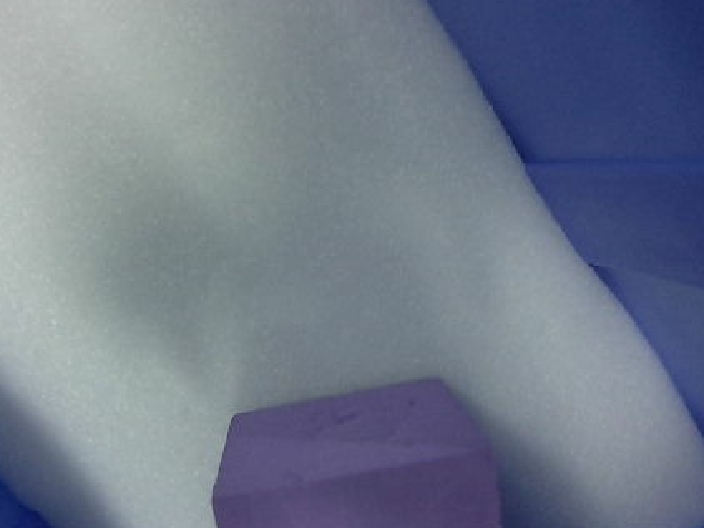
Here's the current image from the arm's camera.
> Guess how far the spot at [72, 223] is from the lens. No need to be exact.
about 0.21 meters
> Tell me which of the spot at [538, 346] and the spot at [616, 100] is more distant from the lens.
the spot at [538, 346]
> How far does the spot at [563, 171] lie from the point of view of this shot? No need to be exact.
about 0.19 meters
